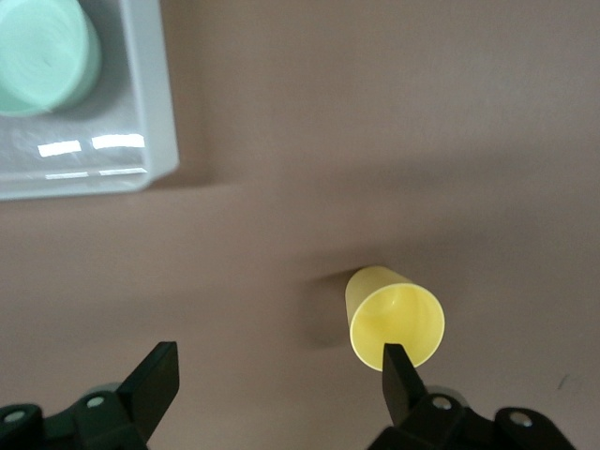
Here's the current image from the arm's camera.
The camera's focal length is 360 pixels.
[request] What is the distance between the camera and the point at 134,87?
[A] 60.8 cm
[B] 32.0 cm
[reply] B
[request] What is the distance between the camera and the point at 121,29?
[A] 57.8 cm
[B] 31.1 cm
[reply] B
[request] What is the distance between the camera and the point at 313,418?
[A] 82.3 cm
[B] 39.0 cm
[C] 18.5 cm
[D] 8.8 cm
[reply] B
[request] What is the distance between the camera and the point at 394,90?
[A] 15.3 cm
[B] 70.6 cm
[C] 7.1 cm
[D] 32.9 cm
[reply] D
